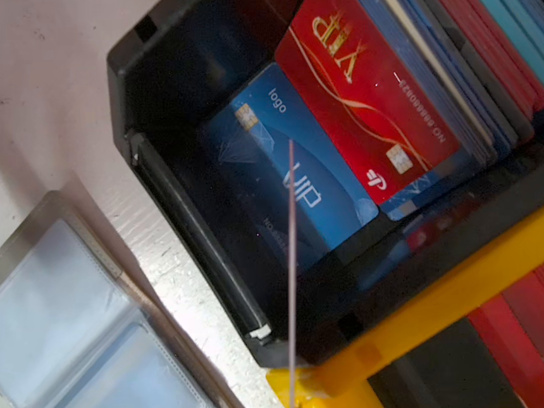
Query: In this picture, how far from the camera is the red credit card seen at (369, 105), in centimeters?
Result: 17.9 cm
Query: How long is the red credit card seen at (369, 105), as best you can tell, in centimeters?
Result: 8.4 cm
